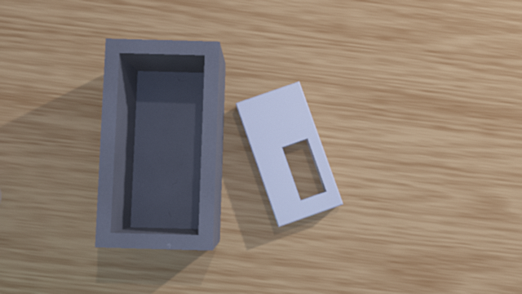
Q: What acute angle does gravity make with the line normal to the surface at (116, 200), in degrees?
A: Approx. 90 degrees.
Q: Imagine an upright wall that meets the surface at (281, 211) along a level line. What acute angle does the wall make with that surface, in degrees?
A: Approx. 90 degrees.
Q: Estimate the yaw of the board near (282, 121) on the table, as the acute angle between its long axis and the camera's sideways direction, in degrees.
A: Approx. 71 degrees.
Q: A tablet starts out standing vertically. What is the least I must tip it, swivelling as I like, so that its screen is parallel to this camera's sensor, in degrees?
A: Approx. 85 degrees.
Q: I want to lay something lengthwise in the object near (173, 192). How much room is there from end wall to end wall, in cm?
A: Approx. 8cm.
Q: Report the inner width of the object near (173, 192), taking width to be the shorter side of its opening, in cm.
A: Approx. 4cm.
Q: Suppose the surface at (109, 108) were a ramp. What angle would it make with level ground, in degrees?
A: Approx. 0 degrees.
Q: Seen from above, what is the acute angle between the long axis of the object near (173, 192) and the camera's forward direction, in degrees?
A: Approx. 0 degrees.
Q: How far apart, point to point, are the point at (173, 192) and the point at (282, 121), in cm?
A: Approx. 6cm.
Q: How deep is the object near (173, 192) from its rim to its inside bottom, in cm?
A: Approx. 4cm.
